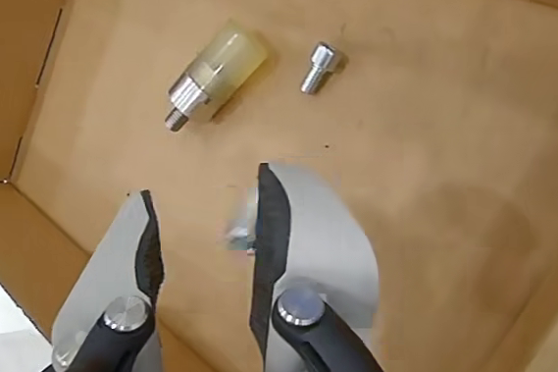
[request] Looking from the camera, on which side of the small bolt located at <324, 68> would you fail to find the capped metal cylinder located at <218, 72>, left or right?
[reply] Right.
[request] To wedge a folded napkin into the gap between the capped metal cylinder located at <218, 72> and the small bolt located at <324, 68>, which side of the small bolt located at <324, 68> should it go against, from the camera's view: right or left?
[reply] Left.
